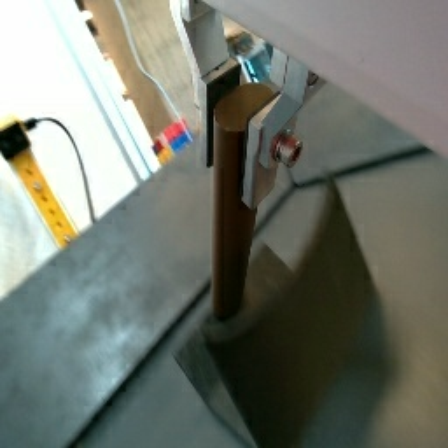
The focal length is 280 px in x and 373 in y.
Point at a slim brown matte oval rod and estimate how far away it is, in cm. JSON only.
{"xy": [233, 221], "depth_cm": 15.2}
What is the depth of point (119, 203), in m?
0.460
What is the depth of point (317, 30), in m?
0.068
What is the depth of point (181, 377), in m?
0.269
